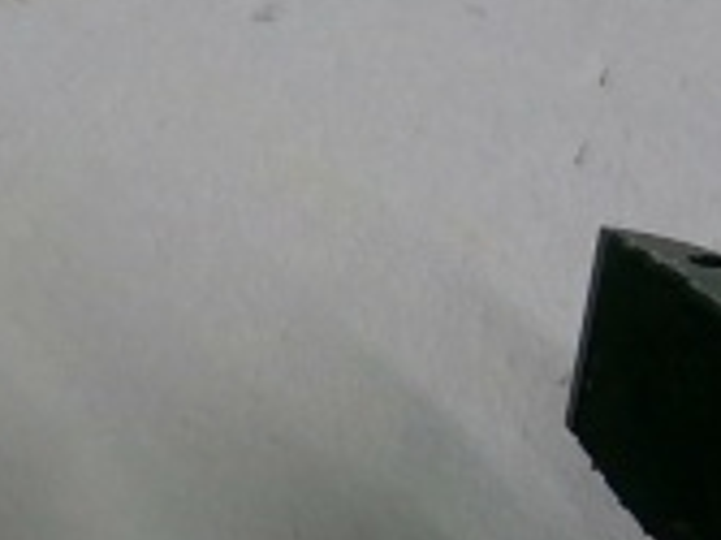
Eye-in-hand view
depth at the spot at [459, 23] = 0.164m
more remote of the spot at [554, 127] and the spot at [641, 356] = The spot at [554, 127]
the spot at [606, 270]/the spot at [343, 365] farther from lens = The spot at [343, 365]
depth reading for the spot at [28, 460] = 0.105m
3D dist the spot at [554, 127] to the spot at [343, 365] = 0.057m
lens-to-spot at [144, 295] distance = 0.121m
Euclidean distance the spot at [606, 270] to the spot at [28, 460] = 0.066m
